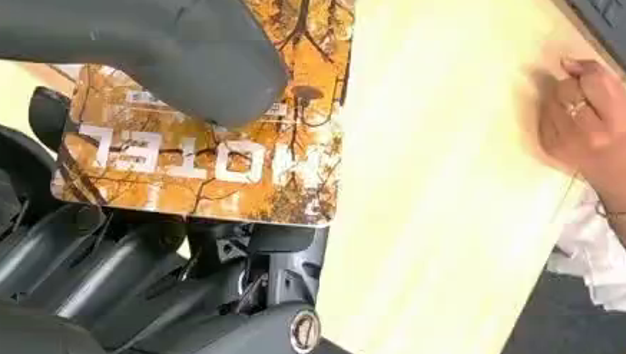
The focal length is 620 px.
- Please tell me the depth of point (619,15) as seen from the camera. In inches, please.
= 23.3
- Please tell me the depth of point (608,148) as seen from the camera. In inches, please.
= 21.6
- Please tell me the depth of point (588,232) as seen from the camera. In inches, please.
= 37.5
- Please tell me the depth of point (353,238) as seen from the camera. In inches, please.
= 19.4
- Please tell me the depth of point (410,159) as seen from the camera. In inches, please.
= 20.2
